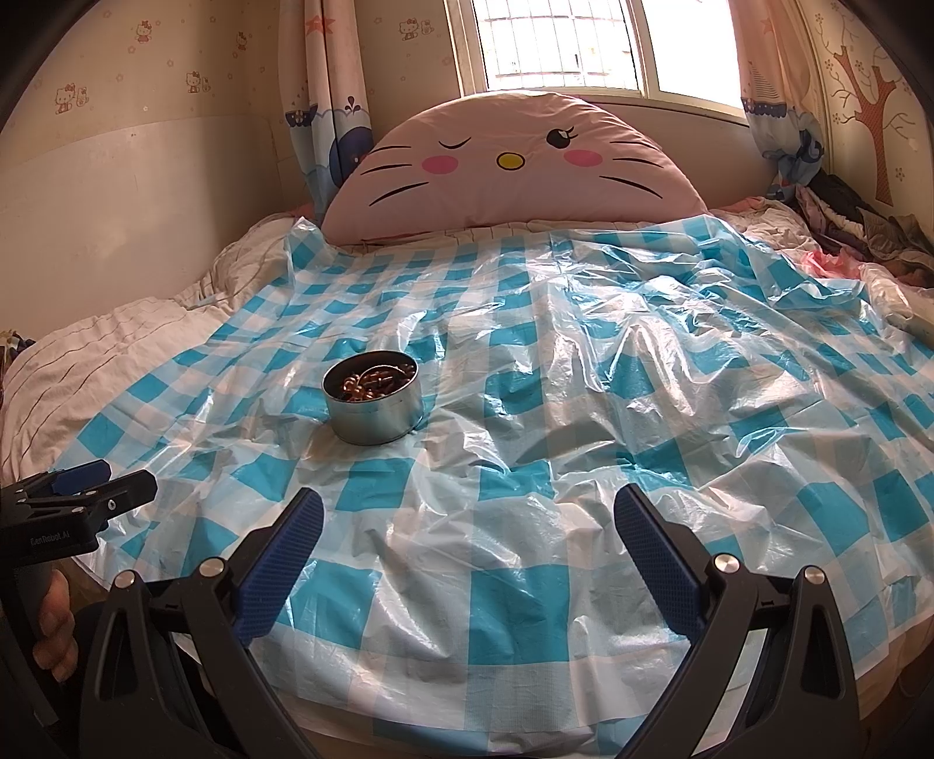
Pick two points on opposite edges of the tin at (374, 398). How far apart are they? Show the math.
Actual span ≈ 8.9 cm
Edges: (327, 407), (420, 390)
Apparent span = √((420 − 327)² + (407 − 390)²) = 95 px
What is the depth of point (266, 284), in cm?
72.9
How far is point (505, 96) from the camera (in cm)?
78.6
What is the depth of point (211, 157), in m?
0.753
